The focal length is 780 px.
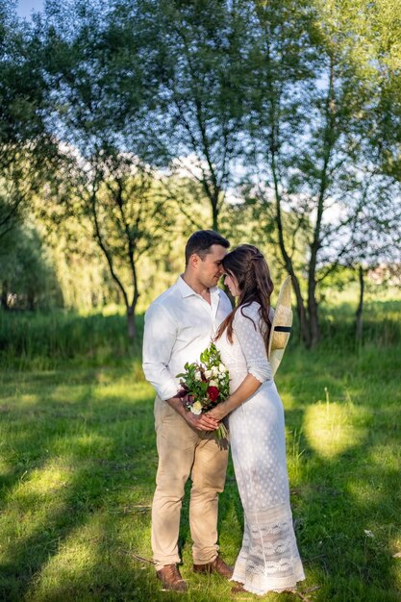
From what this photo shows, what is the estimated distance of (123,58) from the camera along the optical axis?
1622 cm

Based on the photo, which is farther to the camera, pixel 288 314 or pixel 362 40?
pixel 362 40

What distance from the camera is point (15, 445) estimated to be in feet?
28.8

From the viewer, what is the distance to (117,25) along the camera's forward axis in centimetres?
1678

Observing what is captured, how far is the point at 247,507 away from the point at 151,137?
44.0 ft

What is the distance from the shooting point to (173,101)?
16.8 m

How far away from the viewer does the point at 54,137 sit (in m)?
17.6

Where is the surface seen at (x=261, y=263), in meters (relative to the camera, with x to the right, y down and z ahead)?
(0.35, -0.22, 4.47)

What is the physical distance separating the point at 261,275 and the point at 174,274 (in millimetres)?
21215

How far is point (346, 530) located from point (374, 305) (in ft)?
40.1

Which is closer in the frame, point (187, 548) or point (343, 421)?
point (187, 548)

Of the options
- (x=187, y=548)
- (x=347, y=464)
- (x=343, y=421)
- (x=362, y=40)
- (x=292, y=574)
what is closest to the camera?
(x=292, y=574)

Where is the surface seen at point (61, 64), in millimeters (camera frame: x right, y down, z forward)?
(-3033, -5135, 16859)

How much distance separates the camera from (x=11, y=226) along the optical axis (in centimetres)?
1830

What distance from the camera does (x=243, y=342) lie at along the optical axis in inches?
175

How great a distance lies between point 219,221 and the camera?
55.8ft

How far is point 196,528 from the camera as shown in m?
5.11

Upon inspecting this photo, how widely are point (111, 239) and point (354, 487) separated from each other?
497 inches

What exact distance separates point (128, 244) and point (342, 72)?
6.24 metres

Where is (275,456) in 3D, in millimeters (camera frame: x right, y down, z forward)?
(440, 911, 4547)

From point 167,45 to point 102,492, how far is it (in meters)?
11.9

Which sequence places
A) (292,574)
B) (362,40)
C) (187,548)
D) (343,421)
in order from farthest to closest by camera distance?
(362,40), (343,421), (187,548), (292,574)

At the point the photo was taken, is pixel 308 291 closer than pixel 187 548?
No
